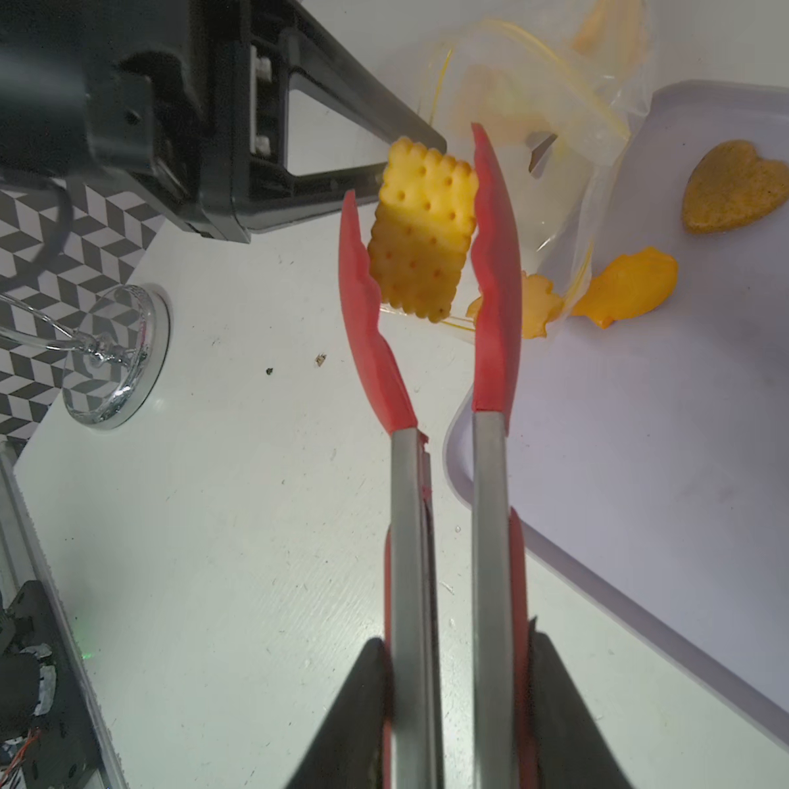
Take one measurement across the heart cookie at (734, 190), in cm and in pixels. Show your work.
Actual size: about 4.7 cm
Opposite edges: (713, 148), (750, 222)
Size in pixels = sqrt((750 - 713)^2 + (222 - 148)^2) = 83 px
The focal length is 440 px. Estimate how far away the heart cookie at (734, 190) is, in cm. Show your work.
Depth = focal length * actual size / size in pixels = 440 * 4.7 / 83 = 24.9 cm
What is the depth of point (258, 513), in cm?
33.1
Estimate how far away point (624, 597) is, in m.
0.219
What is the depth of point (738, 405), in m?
0.220
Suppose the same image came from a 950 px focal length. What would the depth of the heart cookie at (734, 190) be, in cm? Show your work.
Depth = focal length * actual size / size in pixels = 950 * 4.7 / 83 = 53.8 cm
